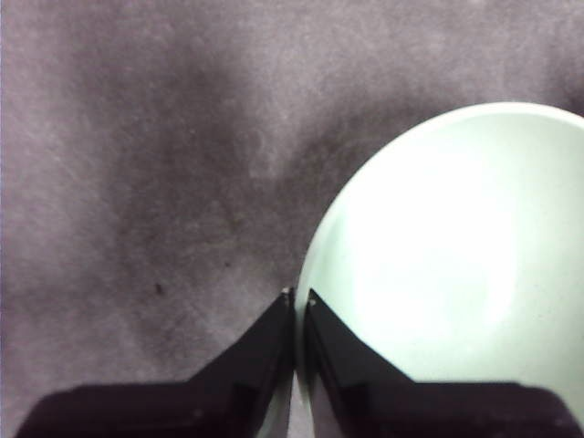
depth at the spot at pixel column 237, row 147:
19cm
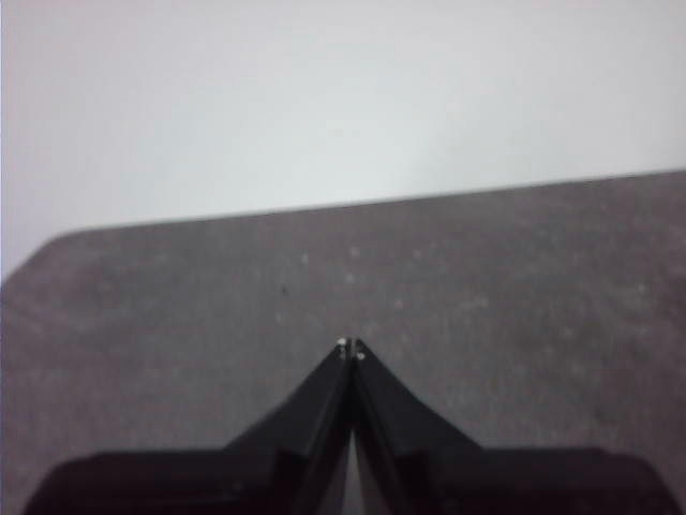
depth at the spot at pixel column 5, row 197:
73cm
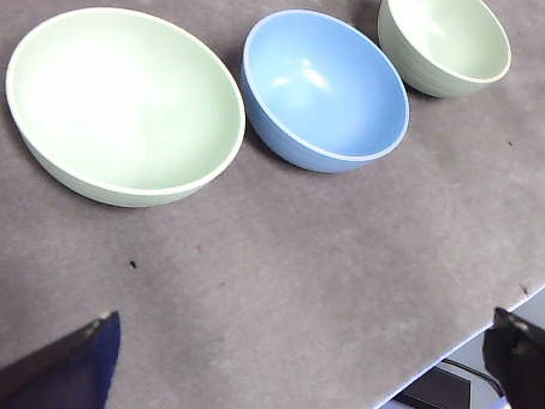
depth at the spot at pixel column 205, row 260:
37cm
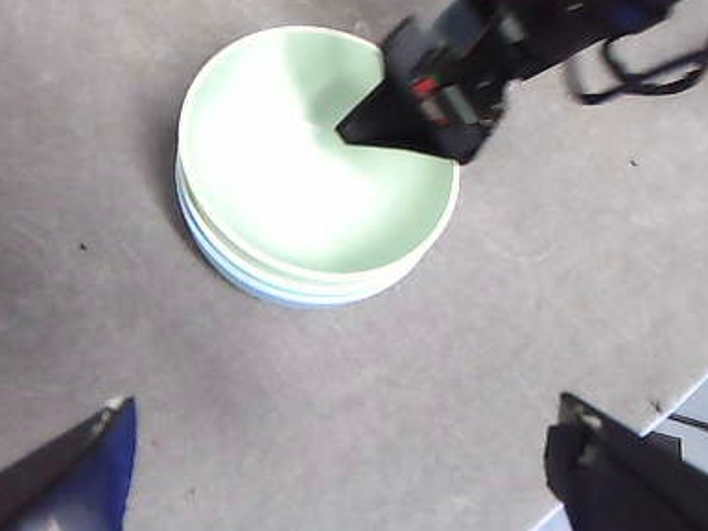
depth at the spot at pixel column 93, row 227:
45cm
